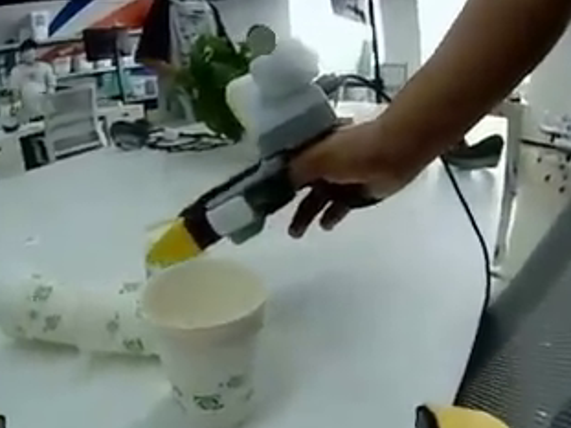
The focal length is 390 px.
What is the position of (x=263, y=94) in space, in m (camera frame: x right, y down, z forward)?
(-0.014, -0.088, 0.278)

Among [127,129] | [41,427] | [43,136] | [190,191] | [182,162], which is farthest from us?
[43,136]

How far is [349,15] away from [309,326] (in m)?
2.223

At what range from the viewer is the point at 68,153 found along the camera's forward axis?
275.1cm

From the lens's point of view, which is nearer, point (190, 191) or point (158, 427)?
point (158, 427)

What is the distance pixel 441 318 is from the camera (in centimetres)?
33.8

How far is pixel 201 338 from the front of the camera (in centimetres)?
18.6

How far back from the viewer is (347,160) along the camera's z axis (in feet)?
0.935

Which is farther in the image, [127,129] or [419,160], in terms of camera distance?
[127,129]

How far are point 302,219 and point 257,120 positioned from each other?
0.356 feet

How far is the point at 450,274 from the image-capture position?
41.0 centimetres

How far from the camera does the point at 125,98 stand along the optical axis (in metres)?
4.017

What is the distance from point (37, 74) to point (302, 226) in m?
4.482

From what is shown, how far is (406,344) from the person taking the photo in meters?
0.309

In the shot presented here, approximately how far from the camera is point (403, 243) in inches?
19.22

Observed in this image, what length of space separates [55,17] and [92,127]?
3.391 meters

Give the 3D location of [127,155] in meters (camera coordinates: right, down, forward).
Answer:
(-0.469, -0.182, 1.094)

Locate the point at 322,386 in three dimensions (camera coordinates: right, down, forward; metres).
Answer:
(0.031, 0.126, 0.269)

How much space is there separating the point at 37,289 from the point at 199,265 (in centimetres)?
16.2

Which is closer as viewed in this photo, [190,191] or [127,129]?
[190,191]

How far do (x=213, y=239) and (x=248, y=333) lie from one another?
8.8 cm

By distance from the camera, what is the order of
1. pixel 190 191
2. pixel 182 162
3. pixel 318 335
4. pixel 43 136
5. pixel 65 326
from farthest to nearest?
pixel 43 136 → pixel 182 162 → pixel 190 191 → pixel 318 335 → pixel 65 326

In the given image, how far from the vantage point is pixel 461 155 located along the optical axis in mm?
775
